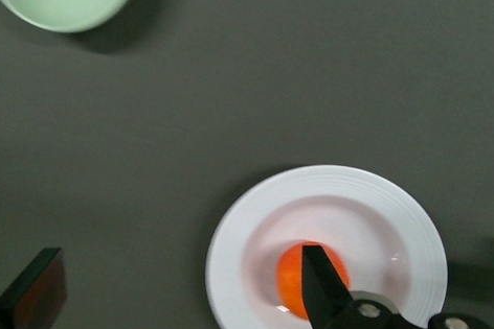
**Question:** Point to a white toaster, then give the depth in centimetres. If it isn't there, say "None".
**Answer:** None

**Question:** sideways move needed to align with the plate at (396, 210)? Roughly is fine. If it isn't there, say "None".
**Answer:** right by 18 cm

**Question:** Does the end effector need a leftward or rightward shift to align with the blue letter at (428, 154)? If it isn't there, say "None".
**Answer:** None

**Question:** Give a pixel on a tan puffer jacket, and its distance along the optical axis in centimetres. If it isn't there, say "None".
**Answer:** None

